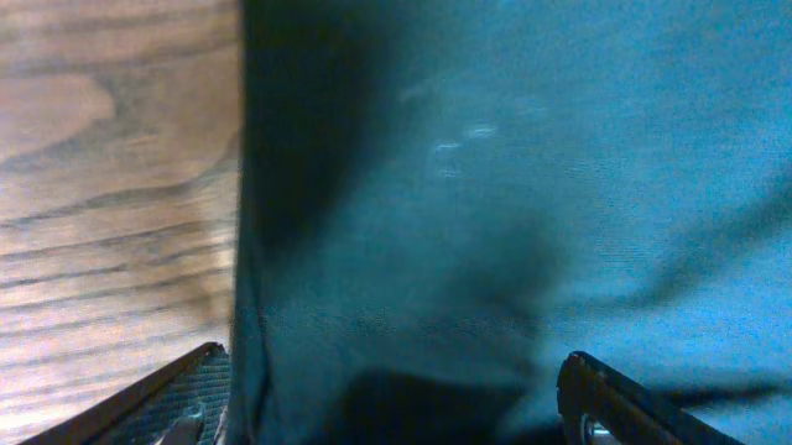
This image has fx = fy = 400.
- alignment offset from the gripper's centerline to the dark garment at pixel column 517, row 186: 1.2 inches to the right, then 1.4 inches up
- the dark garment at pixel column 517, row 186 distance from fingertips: 2.1 inches
